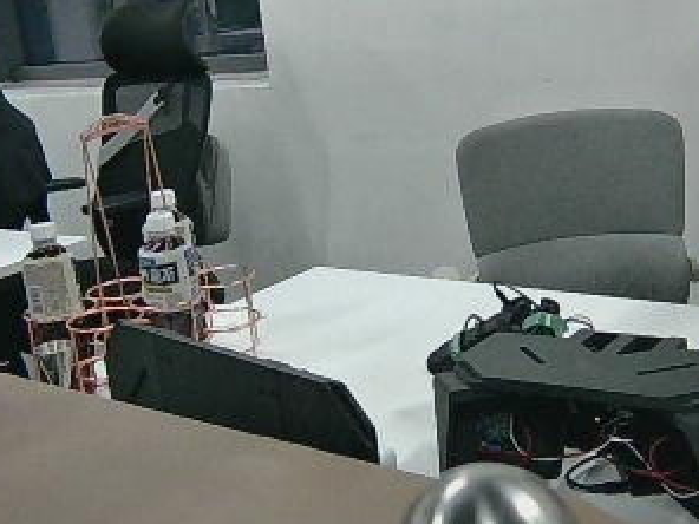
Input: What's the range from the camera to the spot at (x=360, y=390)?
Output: 124.5 cm
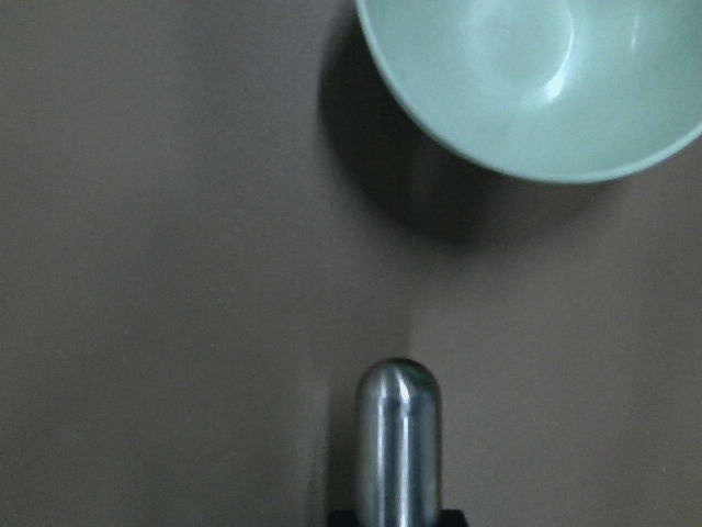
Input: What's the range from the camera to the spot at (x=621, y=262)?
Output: 21.9 cm
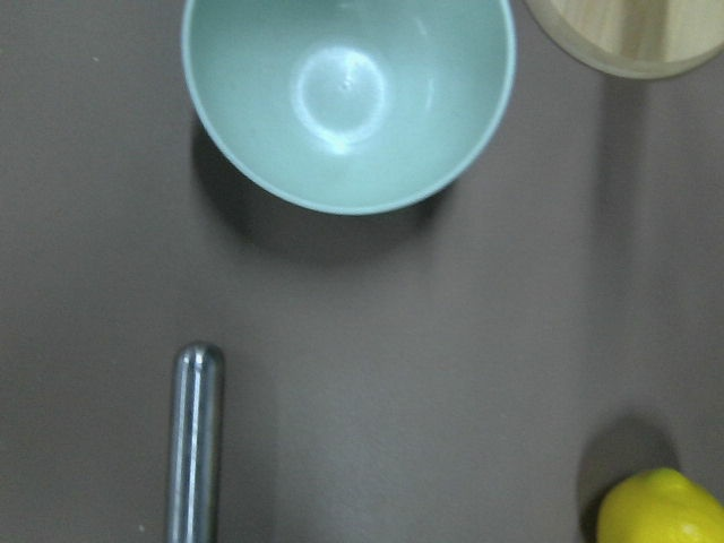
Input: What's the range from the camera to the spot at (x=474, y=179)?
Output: 27.6 cm
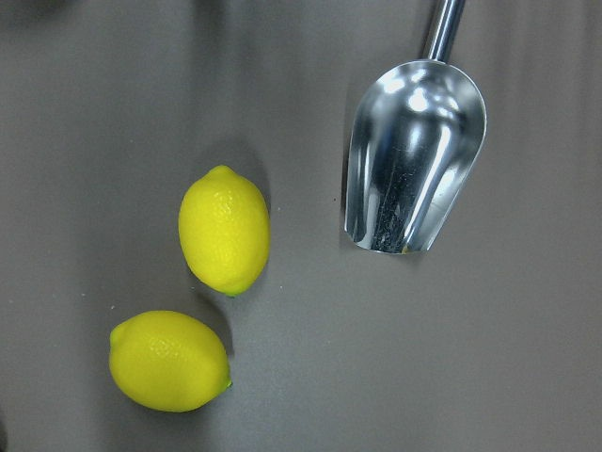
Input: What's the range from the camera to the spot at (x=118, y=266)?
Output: 34.6 cm
